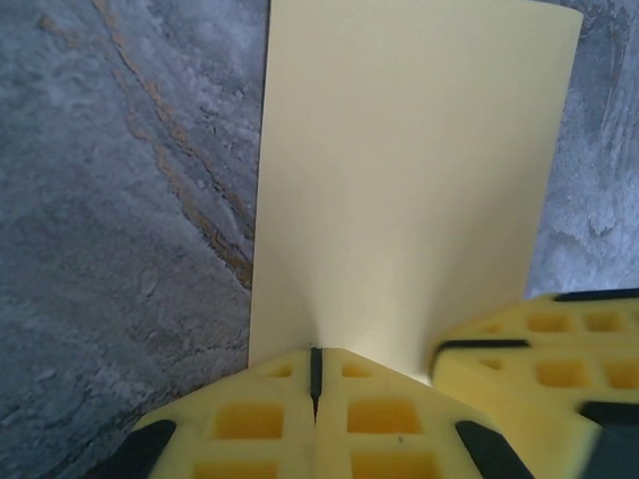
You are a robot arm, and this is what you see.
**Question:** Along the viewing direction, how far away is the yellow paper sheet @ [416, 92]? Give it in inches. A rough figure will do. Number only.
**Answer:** 4

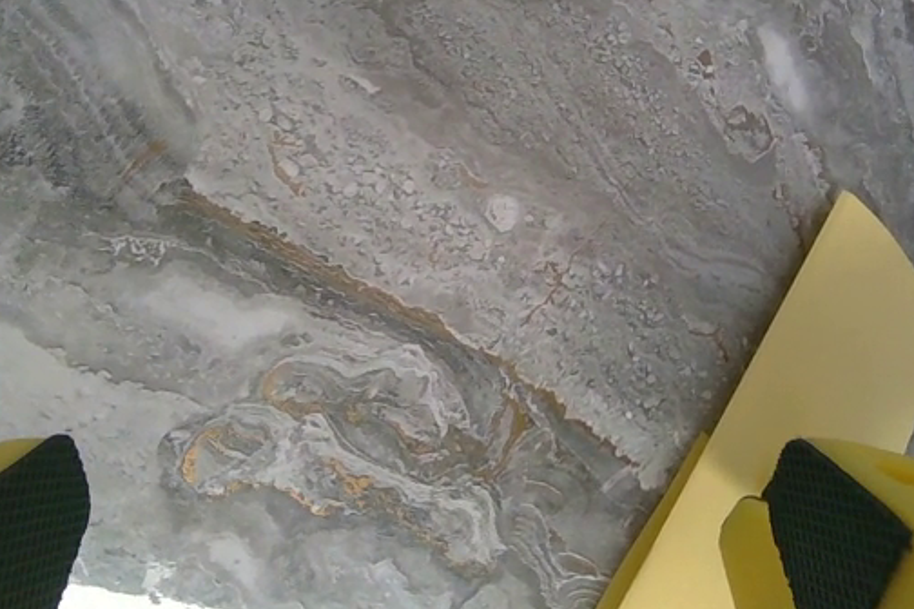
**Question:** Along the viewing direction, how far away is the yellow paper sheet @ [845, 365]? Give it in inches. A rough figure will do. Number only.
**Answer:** 10

